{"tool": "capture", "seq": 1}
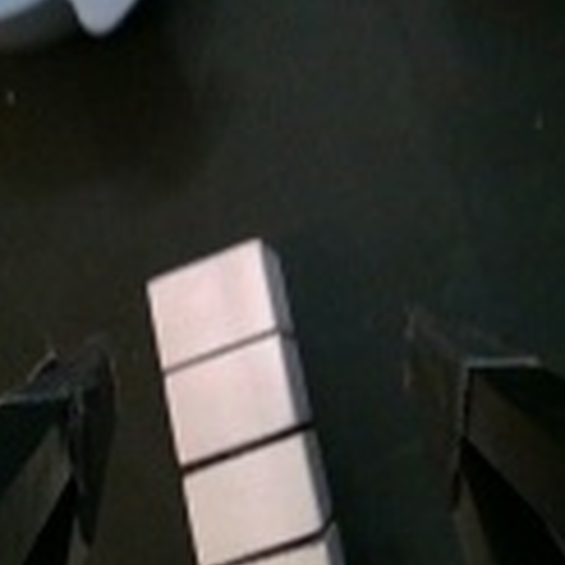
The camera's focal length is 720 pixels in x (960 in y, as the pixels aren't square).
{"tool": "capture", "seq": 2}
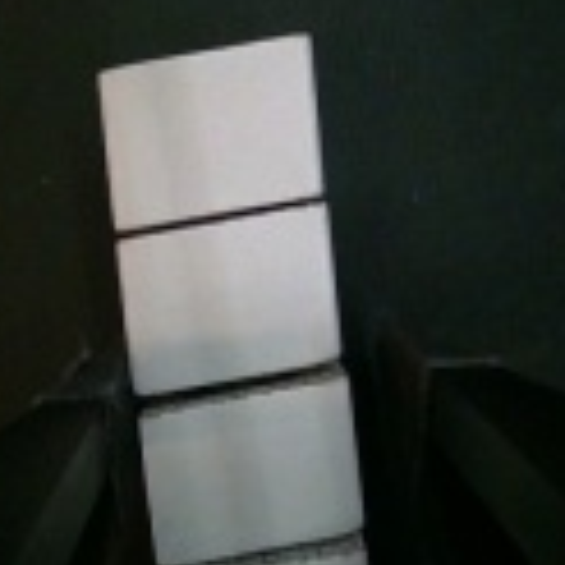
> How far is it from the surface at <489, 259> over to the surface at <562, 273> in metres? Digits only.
0.016
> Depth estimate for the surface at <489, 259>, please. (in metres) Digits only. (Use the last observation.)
0.158
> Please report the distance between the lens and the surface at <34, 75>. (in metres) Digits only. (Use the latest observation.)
0.150
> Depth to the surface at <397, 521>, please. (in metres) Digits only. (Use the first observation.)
0.247
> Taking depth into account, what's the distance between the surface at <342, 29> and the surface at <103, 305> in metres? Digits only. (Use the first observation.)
0.118
